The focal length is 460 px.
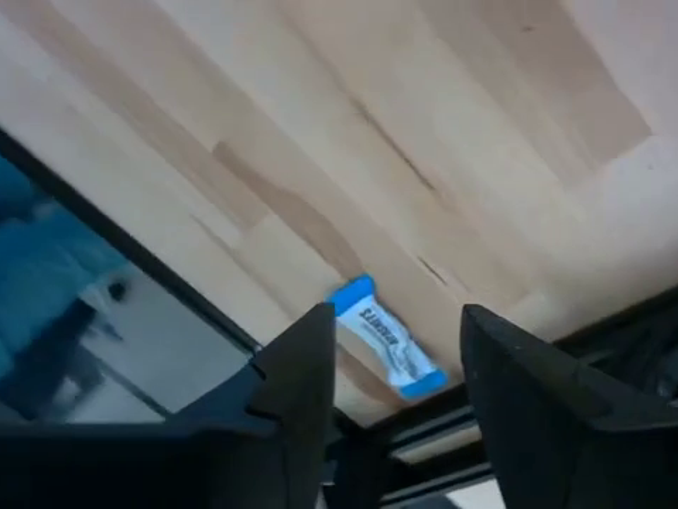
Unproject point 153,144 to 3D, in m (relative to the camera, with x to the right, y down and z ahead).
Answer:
(-0.107, -0.064, 0.273)

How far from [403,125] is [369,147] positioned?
0.071ft

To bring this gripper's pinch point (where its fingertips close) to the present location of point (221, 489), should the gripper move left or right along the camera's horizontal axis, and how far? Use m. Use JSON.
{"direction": "left", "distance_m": 0.028}

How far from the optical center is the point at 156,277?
1.107 ft

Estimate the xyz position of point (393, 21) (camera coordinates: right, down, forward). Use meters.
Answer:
(0.024, -0.103, 0.201)

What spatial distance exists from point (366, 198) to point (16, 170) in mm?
237

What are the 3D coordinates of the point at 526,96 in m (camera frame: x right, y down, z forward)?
(0.085, -0.071, 0.202)

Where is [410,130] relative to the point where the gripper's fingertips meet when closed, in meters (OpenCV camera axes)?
(0.019, -0.079, 0.118)

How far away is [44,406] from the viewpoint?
99.1 cm

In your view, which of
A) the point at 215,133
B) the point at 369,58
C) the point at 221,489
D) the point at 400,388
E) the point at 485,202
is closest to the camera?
the point at 221,489

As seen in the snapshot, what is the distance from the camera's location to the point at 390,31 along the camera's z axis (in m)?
0.203

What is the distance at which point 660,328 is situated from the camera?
0.771 ft

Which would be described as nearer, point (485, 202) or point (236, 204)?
point (485, 202)

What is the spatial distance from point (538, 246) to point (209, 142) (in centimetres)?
19.0

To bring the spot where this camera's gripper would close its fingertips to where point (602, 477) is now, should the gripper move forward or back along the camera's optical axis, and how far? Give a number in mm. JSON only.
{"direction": "back", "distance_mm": 56}

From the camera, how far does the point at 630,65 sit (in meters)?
0.184

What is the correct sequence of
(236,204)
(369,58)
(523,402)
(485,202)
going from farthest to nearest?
1. (236,204)
2. (485,202)
3. (369,58)
4. (523,402)

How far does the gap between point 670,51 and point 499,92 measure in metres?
0.068

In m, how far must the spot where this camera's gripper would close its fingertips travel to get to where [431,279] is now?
0.169

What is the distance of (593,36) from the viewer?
182mm

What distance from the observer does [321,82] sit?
0.225m

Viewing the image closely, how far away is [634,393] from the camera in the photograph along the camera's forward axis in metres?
0.063

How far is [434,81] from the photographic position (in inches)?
8.27

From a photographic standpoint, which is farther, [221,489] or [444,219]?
[444,219]

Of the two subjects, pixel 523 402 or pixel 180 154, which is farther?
pixel 180 154

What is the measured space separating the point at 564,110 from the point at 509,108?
24 mm

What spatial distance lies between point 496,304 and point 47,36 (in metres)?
0.290
